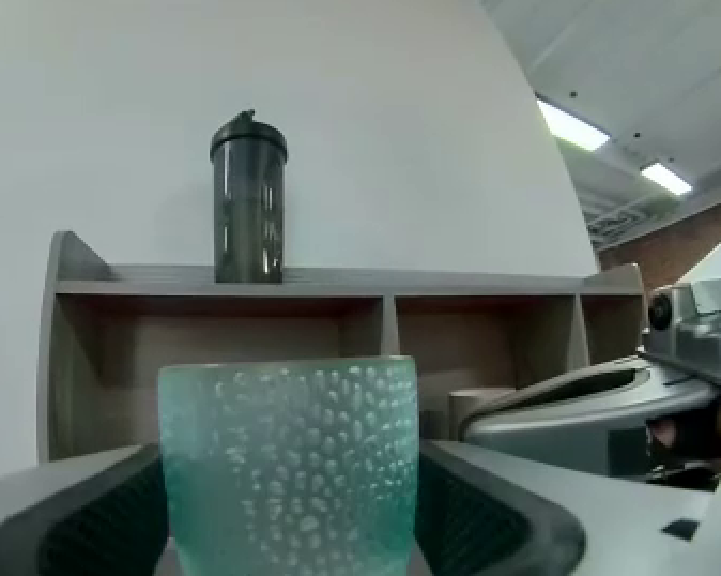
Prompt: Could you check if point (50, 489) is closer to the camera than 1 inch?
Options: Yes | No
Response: No

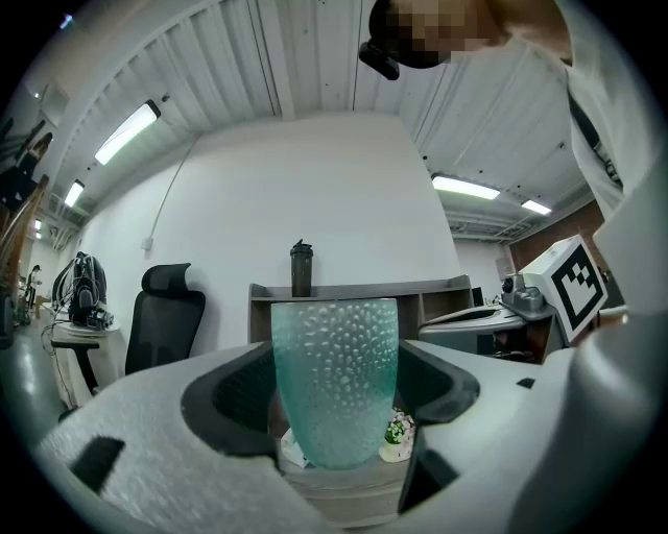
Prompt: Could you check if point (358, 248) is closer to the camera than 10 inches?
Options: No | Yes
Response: No

